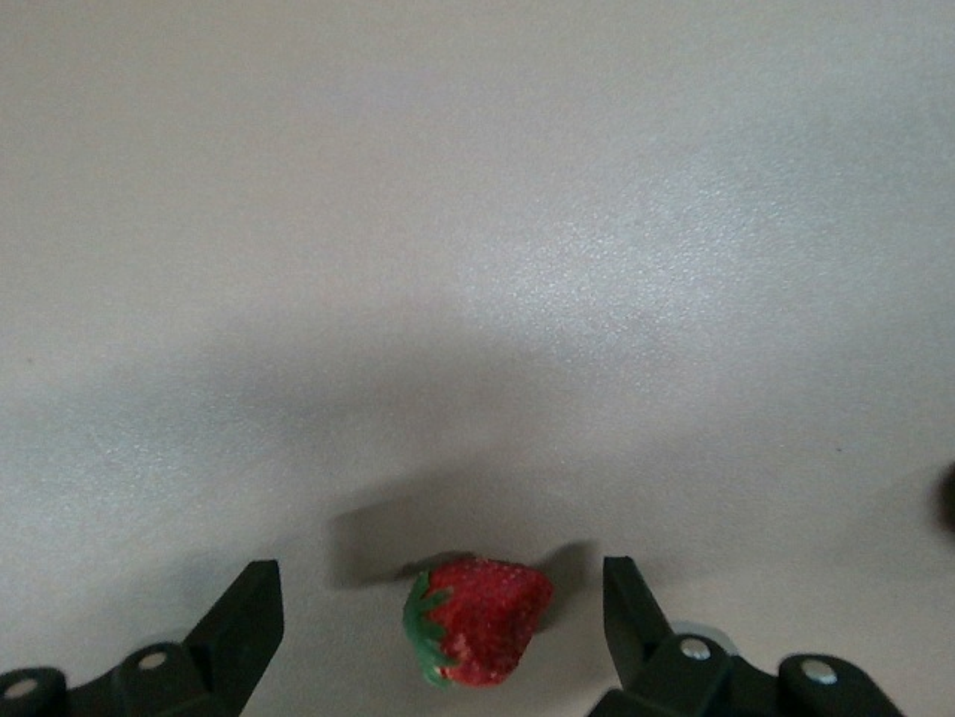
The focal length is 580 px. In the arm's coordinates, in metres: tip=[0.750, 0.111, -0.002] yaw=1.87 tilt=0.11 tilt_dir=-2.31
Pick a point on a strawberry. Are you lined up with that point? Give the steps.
Strawberry: pixel (472, 608)
Going straight down, the gripper lands at: (443, 571)
Offset right in the picture ≈ 0.009 m
Offset up in the picture ≈ -0.002 m
Picture right, in the arm's axes = (cos(yaw), sin(yaw)) = (cos(1.87), sin(1.87)) = (-0.295, 0.956)
Picture up, in the arm's axes = (-sin(yaw), cos(yaw)) = (-0.956, -0.295)
Move = offset right × picture right + offset up × picture up = 0.009 × (-0.295, 0.956) + (-0.002) × (-0.956, -0.295) = (-0.001, 0.009) m
Target = tip + move = (0.750, 0.111) + (-0.001, 0.009) = (0.749, 0.120) m
Distance to move = √((-0.001)² + 0.009²) = 0.009 m
Lined up (within 0.02 m)? 0.009 < 0.02, so yes
